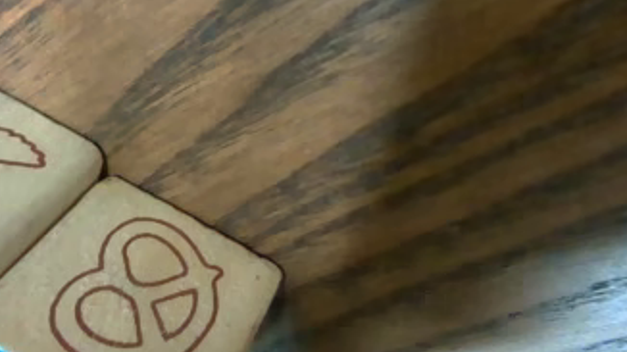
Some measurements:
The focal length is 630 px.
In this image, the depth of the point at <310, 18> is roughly 2.7 in.
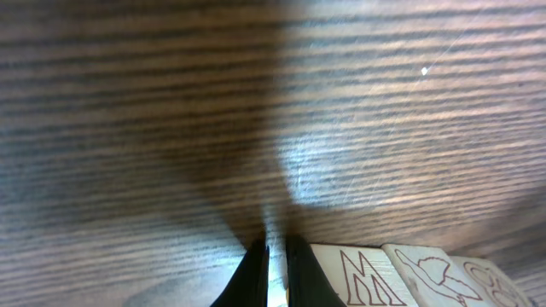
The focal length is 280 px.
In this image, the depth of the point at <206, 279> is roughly 3.9 in.
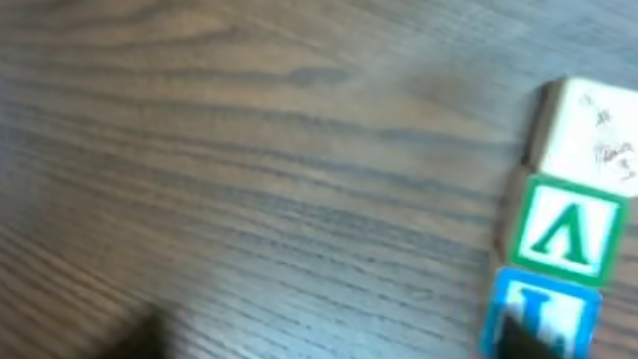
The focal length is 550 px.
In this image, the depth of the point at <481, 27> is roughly 7.6 in.
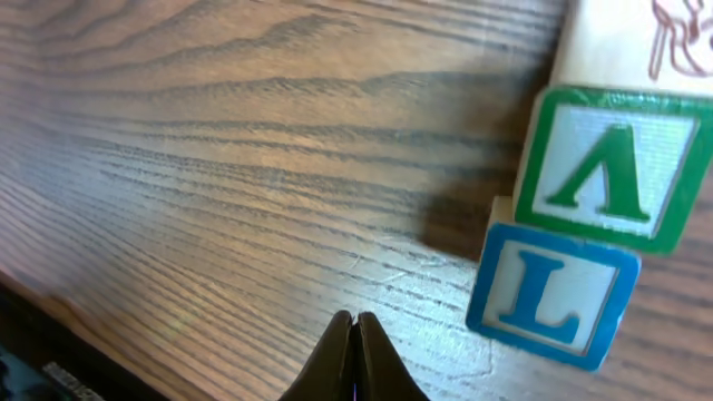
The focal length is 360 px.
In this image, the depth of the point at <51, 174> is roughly 7.8 in.
